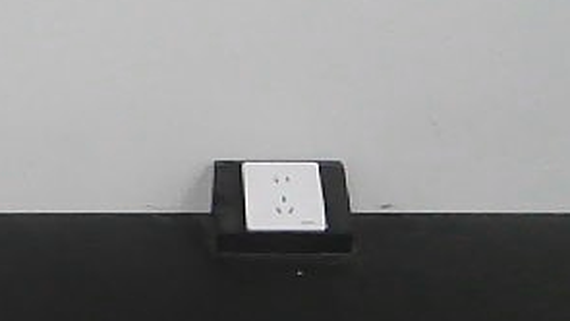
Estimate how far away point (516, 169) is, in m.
1.094
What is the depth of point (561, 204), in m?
1.115
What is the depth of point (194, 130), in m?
1.065
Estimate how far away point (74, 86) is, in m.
1.040
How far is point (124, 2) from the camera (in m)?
1.002
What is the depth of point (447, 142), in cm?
107.3
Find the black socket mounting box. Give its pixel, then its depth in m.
(257, 205), 1.025 m
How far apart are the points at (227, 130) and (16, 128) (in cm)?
23.5
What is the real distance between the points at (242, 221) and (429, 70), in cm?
26.3
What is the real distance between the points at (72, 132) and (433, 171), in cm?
41.4
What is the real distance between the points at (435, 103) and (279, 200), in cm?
20.6
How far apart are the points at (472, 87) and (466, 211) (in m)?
0.151
